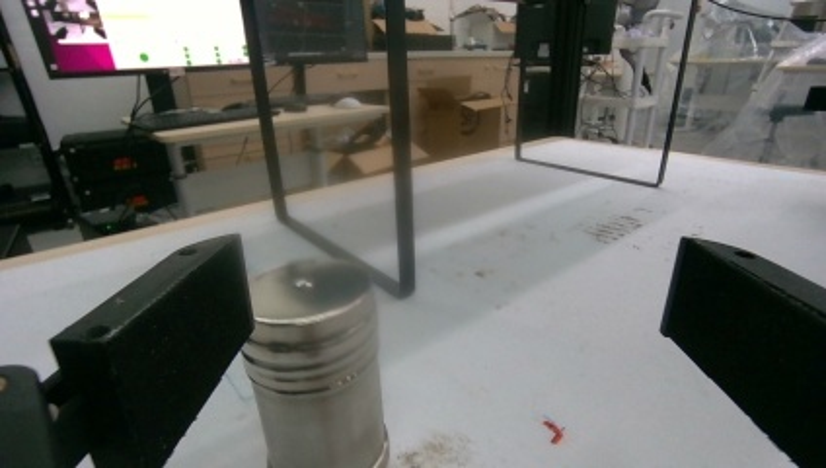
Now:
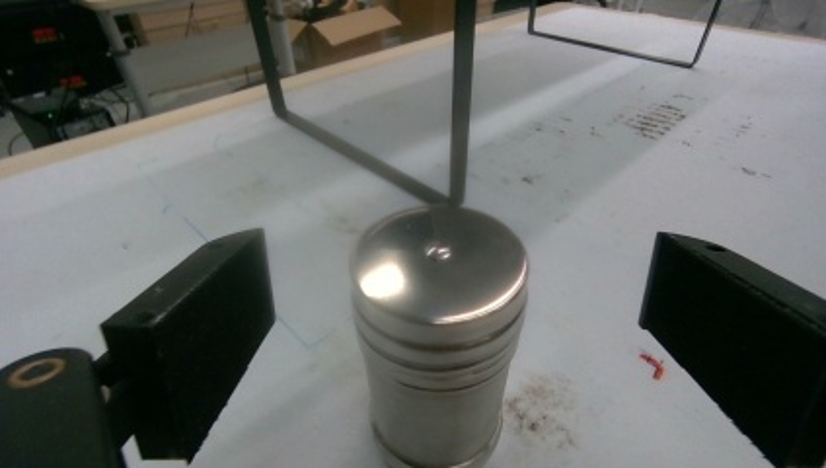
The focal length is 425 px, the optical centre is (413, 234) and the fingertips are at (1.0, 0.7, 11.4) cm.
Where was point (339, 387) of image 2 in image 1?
[256, 436]
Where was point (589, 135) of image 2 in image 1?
[548, 239]
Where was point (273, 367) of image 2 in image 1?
[216, 416]
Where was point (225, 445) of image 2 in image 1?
out of view
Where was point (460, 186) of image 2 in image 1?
[410, 272]
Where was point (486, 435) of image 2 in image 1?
[365, 455]
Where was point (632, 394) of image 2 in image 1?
[526, 455]
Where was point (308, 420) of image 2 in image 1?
[225, 460]
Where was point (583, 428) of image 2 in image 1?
out of view
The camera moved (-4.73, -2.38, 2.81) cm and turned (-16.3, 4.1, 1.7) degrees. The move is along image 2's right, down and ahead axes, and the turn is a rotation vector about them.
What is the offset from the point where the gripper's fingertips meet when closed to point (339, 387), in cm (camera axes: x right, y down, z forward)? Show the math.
Match in image 1: (256, 436)
Lens distortion: small
Without the rotation = (256, 436) rotated by (16.3, -4.1, -1.7) degrees = (240, 310)
Parallax in x = 240 - 339 = -99 px
Pixels from centre = 240 - 413 = -173 px
Depth = (focal length * move right - pixels from centre * move ahead) / parallax = (425 * (-4.73) - (-173) * 2.81) / (-99) = (-2010.25 - (-486.13)) / (-99) = -1524.12 / (-99) = 15.4 cm
Right of the camera = (x - centre x) * depth / focal length = (339 - 413) * 15.4 / 425 = -2.7 cm
Down from the camera = (y - centre y) * depth / focal length = (387 - 234) * 15.4 / 425 = 5.5 cm
Offset = (right, down, depth) - fingertips = (-2.7, 5.5, 15.4) - (1.0, 0.7, 11.4) = (-3.7, 4.8, 4.0) cm
Between the fingers? no
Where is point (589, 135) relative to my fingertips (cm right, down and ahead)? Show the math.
Match in image 1: (548, 239)
Lens distortion: small
Without the rotation = (548, 239) rotated by (16.3, -4.1, -1.7) degrees = (518, 113)
Parallax in x = 518 - 589 = -71 px
Pixels from centre = 518 - 413 = 105 px
Depth = (focal length * move right - pixels from centre * move ahead) / parallax = (425 * (-4.73) - 105 * 2.81) / (-71) = (-2010.25 - 295.05) / (-71) = -2305.3 / (-71) = 32.5 cm
Right of the camera = (x - centre x) * depth / focal length = (589 - 413) * 32.5 / 425 = 13.5 cm
Down from the camera = (y - centre y) * depth / focal length = (135 - 234) * 32.5 / 425 = -7.6 cm
Offset = (right, down, depth) - fingertips = (13.5, -7.6, 32.5) - (1.0, 0.7, 11.4) = (12.5, -8.3, 21.1) cm
Between the fingers? no
